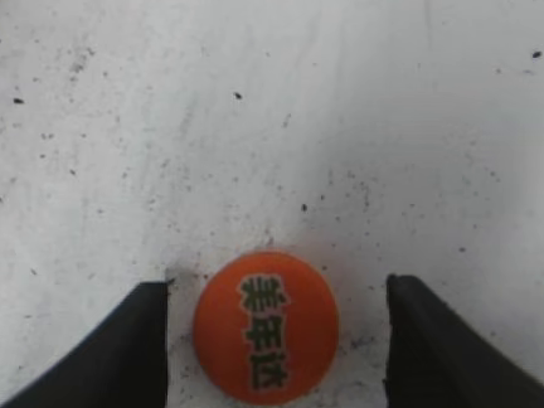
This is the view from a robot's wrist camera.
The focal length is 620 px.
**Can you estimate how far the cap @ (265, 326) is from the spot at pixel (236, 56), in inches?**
2.3 inches

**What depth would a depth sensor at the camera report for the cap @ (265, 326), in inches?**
4.7 inches

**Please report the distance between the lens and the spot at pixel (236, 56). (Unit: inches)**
5.3 inches

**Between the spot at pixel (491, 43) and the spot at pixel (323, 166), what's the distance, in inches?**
1.7 inches

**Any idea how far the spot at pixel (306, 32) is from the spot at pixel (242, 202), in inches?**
1.5 inches

